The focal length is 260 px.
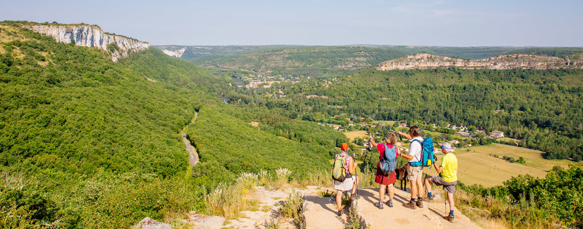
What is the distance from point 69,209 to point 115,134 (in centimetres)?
2365

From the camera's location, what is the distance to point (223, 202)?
303 inches

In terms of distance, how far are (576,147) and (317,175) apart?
71947mm

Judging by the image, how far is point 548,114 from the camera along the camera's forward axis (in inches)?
3004

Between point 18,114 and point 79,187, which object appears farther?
point 18,114

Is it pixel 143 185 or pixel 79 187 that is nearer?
pixel 143 185

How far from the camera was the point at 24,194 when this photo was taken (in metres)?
5.13

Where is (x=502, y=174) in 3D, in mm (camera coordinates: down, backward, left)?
(9007, -38969, -31887)

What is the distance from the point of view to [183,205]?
22.5 feet

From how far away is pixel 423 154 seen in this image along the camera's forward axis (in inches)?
249

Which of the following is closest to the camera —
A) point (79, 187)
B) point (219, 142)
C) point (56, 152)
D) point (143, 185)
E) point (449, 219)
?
point (449, 219)

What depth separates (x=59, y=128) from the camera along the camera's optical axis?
21906 millimetres

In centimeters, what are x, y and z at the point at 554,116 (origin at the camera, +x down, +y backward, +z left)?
(55, -7506, -7661)

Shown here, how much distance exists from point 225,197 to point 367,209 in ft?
13.6

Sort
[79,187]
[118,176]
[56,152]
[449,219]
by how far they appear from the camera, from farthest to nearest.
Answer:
[56,152], [118,176], [79,187], [449,219]

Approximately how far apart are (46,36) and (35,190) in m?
49.9

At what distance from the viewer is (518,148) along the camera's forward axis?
187ft

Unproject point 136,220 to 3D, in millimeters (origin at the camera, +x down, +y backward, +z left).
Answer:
(2404, -5836, 3502)

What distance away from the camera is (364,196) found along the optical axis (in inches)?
270

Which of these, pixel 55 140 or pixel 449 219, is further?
pixel 55 140

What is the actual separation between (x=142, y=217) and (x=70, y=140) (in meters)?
20.8

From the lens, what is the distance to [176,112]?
147 ft

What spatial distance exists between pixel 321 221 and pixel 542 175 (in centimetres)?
4954
